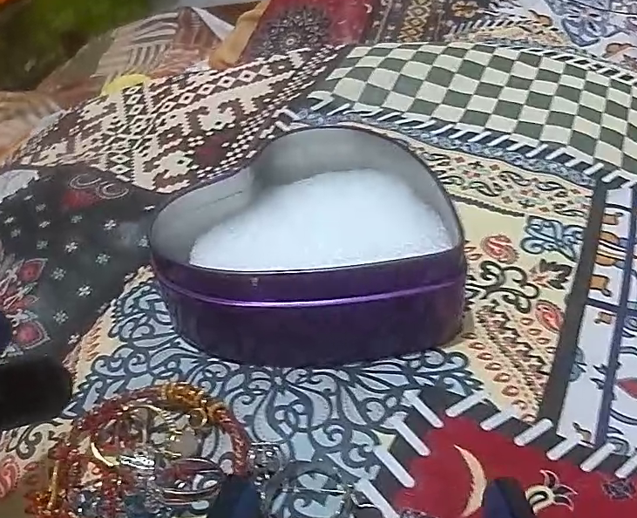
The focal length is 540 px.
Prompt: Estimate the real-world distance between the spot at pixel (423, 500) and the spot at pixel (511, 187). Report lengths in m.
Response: 0.164 m

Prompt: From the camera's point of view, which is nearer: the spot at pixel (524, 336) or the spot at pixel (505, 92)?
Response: the spot at pixel (524, 336)

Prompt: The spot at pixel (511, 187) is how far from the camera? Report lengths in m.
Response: 0.237 m

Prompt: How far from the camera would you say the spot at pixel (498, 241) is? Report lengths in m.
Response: 0.207 m

